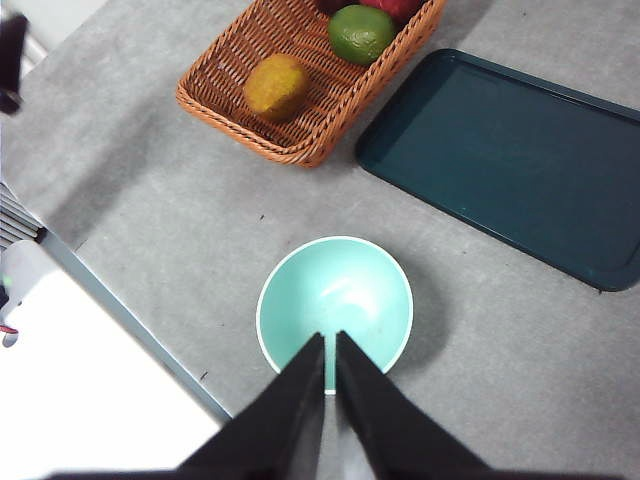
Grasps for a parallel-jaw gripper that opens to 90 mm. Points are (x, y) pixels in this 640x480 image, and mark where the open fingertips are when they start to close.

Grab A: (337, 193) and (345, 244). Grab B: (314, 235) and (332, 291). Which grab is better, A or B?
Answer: B

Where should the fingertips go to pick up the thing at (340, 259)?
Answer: [[352, 288], [382, 238]]

